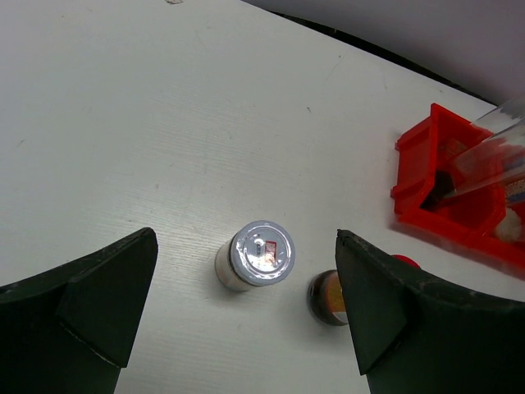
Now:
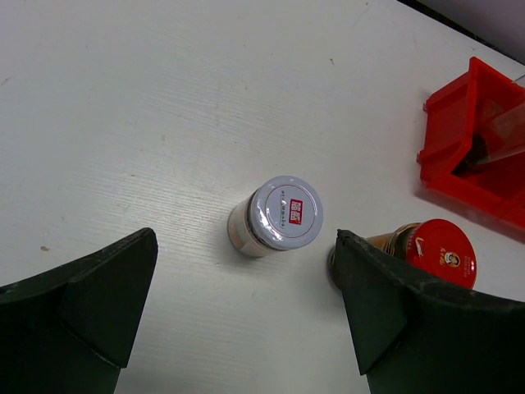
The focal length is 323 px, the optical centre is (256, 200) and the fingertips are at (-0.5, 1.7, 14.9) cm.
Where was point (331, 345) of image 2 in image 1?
[315, 372]
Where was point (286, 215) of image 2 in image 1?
[261, 255]
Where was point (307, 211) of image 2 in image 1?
[280, 251]
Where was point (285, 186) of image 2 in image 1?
[261, 230]
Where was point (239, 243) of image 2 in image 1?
[224, 279]
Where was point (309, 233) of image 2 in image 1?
[283, 271]
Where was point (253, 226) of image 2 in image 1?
[233, 265]
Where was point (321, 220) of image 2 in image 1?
[294, 259]
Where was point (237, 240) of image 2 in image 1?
[223, 277]
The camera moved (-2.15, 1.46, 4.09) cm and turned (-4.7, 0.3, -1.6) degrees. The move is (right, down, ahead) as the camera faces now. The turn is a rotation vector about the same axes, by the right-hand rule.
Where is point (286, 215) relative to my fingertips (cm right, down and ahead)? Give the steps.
Same point in image 1: (261, 255)
Lens distortion: small
Without the rotation = (261, 255) rotated by (4.7, -0.3, 1.6) degrees = (258, 228)
Parallax in x = 258 − 286 = -28 px
Pixels from centre = 258 − 256 = 2 px
Depth = (focal length × move right − pixels from centre × move ahead) / parallax = (323 × (-2.15) − 2 × 4.09) / (-28) = (-694.45 − 8.18) / (-28) = -702.63 / (-28) = 25.1 cm
Right of the camera = (x − centre x) × depth / focal length = (286 − 256) × 25.1 / 323 = 2.3 cm
Down from the camera = (y − centre y) × depth / focal length = (215 − 200) × 25.1 / 323 = 1.2 cm
From the fingertips = (right, down, depth) − fingertips = (2.3, 1.2, 25.1) − (-0.5, 1.7, 14.9) = (2.8, -0.5, 10.2) cm
Is that point where the fingertips would close? no
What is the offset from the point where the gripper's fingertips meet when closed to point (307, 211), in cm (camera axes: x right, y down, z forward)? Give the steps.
Same point in image 1: (280, 251)
Lens distortion: small
Without the rotation = (280, 251) rotated by (4.7, -0.3, 1.6) degrees = (277, 225)
Parallax in x = 277 − 307 = -30 px
Pixels from centre = 277 − 256 = 21 px
Depth = (focal length × move right − pixels from centre × move ahead) / parallax = (323 × (-2.15) − 21 × 4.09) / (-30) = (-694.45 − 85.89) / (-30) = -780.34 / (-30) = 26.0 cm
Right of the camera = (x − centre x) × depth / focal length = (307 − 256) × 26.0 / 323 = 4.1 cm
Down from the camera = (y − centre y) × depth / focal length = (211 − 200) × 26.0 / 323 = 0.9 cm
From the fingertips = (right, down, depth) − fingertips = (4.1, 0.9, 26.0) − (-0.5, 1.7, 14.9) = (4.6, -0.8, 11.1) cm
Is that point where the fingertips would close? no
